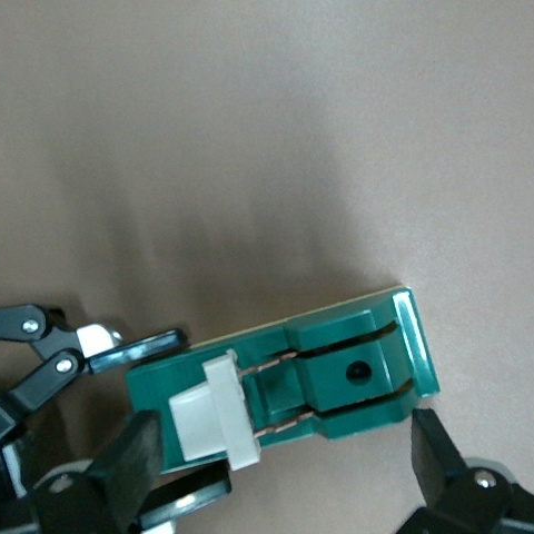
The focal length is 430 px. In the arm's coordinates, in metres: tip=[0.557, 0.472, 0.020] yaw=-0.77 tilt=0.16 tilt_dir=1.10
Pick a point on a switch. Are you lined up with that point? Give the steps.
Switch: pixel (333, 372)
Where the gripper would land: (285, 425)
Gap right in the image ≈ 0.018 m
Gap up in the image ≈ 0.023 m
Image right, in the arm's axes = (cos(yaw), sin(yaw)) = (cos(-0.77), sin(-0.77)) = (0.718, -0.696)
Image up, in the arm's axes = (-sin(yaw), cos(yaw)) = (0.696, 0.718)
Move = gap right * image right + gap up * image up = 0.018 * (0.718, -0.696) + 0.023 * (0.696, 0.718) = (0.029, 0.004) m
Goal = tip + move = (0.557, 0.472) + (0.029, 0.004) = (0.586, 0.476) m
Distance to move = sqrt(0.029^2 + 0.004^2) = 0.029 m
Lined up (within 0.02 m)? 0.029 >= 0.02, so no
